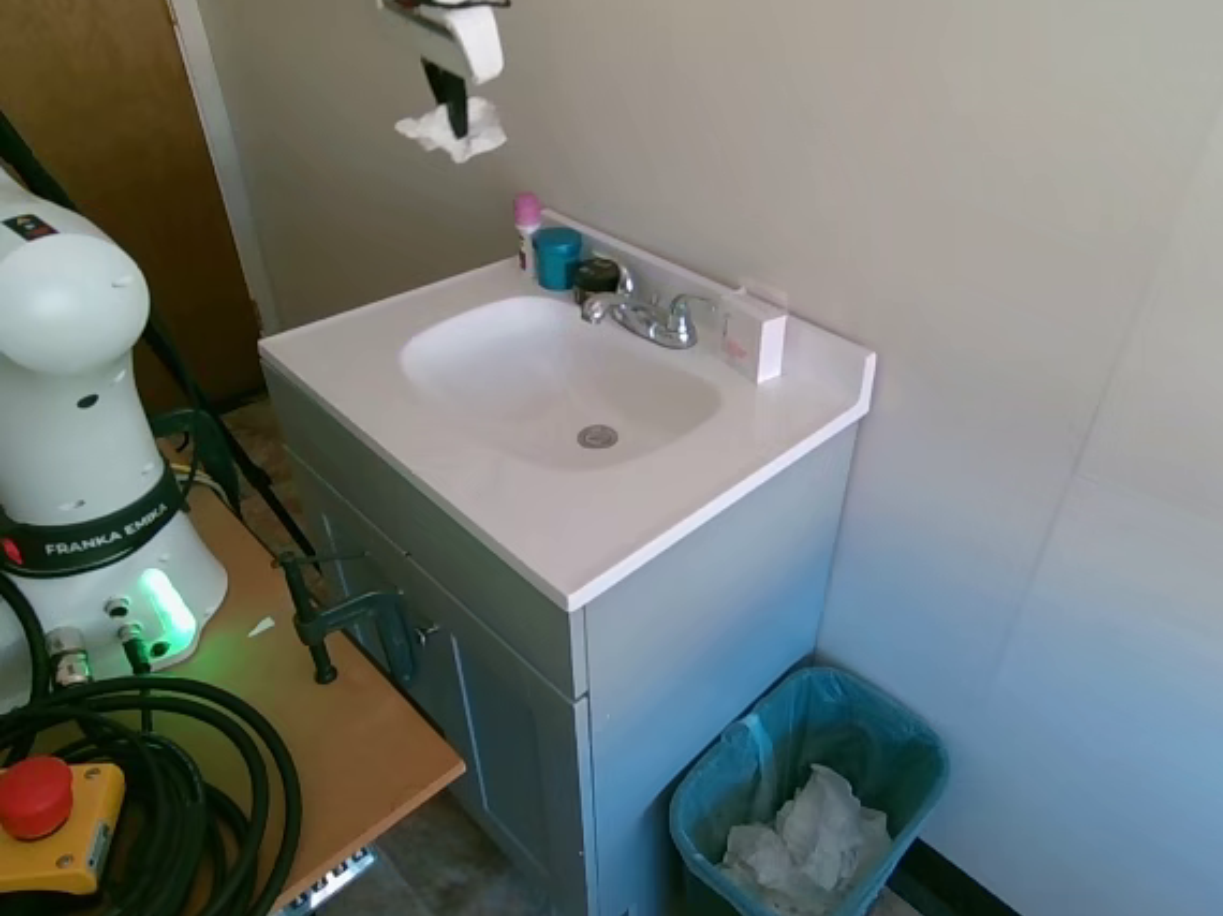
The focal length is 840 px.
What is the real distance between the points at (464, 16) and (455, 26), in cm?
1.4
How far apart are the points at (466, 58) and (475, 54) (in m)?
0.01
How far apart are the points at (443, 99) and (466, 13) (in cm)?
15.1
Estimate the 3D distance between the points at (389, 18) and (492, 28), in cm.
16.4
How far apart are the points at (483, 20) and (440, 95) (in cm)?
14.6
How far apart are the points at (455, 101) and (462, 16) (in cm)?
14.0
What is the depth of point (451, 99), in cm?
96.6
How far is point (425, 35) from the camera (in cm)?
90.8
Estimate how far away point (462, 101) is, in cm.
97.9
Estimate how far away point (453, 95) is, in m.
0.96
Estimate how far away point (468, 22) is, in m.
0.85
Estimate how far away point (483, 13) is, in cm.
85.6
